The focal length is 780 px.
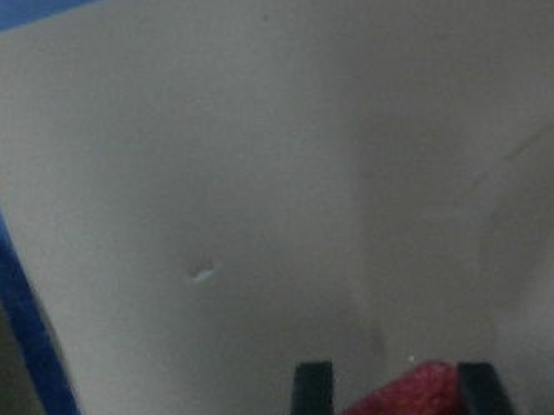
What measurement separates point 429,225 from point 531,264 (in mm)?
24

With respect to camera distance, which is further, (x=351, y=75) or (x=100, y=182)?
(x=100, y=182)

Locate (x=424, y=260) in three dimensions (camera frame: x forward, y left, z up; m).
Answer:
(0.175, -0.033, -0.012)

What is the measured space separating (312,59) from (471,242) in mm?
54

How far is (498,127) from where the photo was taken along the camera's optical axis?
0.161 meters

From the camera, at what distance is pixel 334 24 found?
161 millimetres

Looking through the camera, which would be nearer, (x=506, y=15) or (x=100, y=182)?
(x=506, y=15)

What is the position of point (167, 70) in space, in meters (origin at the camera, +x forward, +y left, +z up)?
(0.174, 0.024, 0.031)

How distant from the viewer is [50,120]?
0.185 m

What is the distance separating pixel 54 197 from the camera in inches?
7.54

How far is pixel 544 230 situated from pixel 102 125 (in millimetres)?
103

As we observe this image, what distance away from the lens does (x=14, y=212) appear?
0.641 ft

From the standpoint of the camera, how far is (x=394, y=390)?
0.522 ft

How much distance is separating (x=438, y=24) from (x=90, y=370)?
12.3 centimetres

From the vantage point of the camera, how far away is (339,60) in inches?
6.46

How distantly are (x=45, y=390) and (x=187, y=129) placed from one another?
8.3 centimetres

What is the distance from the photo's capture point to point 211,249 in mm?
187

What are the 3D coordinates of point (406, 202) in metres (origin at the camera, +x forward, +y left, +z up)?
(0.171, -0.029, 0.001)

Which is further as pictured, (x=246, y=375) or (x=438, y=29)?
(x=246, y=375)

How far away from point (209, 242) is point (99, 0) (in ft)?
0.199

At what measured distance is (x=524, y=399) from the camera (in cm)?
18.1
